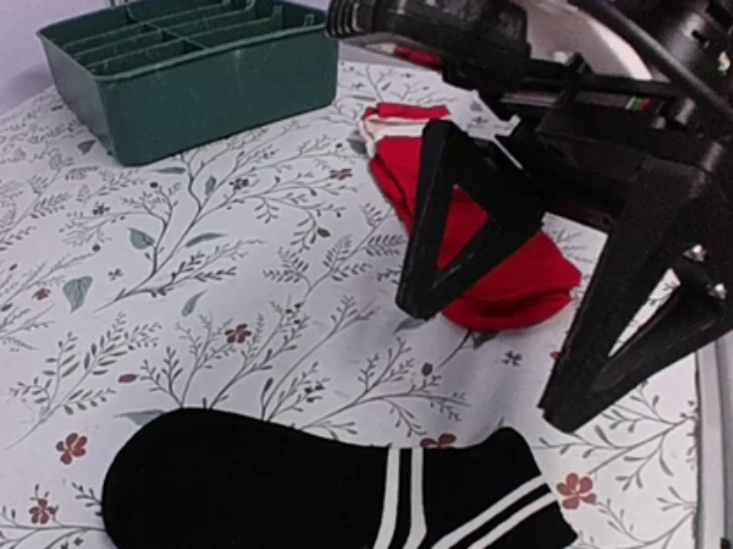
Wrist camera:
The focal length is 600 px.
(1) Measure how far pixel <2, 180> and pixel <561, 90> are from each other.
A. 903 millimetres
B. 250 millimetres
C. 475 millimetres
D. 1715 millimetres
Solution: C
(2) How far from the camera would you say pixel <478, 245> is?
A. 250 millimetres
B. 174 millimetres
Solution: A
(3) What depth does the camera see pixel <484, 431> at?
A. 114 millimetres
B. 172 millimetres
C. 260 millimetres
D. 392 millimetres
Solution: C
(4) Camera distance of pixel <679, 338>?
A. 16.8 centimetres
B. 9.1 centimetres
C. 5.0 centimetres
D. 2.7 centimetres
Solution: A
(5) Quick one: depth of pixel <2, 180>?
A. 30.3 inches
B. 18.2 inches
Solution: B
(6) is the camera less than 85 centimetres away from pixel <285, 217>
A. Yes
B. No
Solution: A
